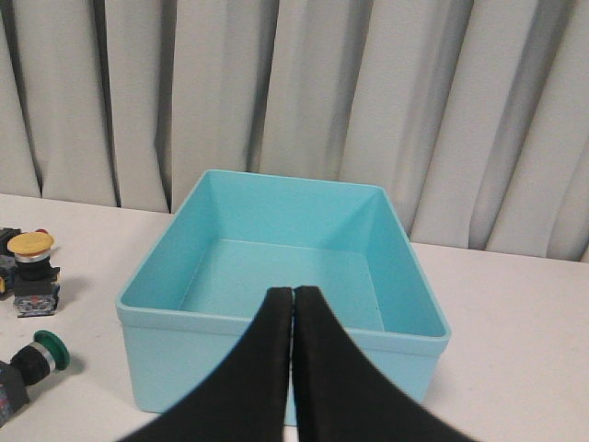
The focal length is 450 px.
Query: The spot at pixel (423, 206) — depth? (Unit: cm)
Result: Its depth is about 66.4 cm.
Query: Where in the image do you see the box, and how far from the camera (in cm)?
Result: (184, 360), 34.7 cm
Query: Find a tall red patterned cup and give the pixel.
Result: This image doesn't seem to have a tall red patterned cup in it.
